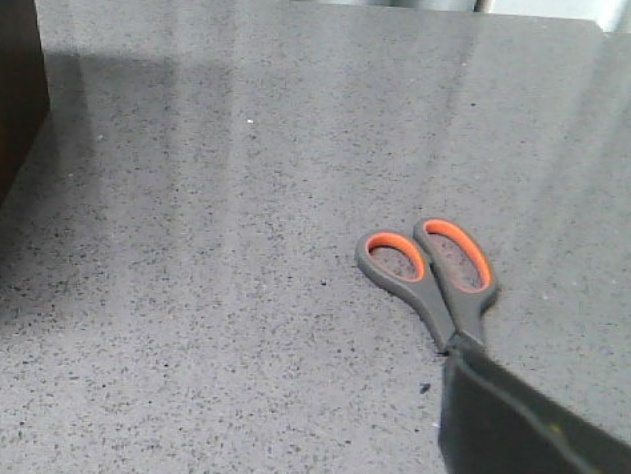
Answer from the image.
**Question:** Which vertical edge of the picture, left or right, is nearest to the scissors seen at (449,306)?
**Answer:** Right

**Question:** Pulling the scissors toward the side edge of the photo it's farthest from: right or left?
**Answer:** Left

